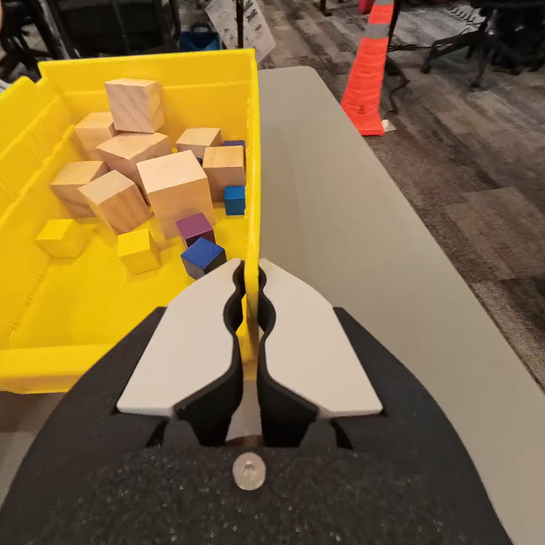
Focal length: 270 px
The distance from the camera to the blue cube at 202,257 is 0.205 meters.
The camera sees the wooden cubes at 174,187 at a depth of 0.218 meters.
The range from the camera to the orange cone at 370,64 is 1.496 meters.
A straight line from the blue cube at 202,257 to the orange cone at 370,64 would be 1.756 meters long.
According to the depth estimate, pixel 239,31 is 1.321 meters from the camera.
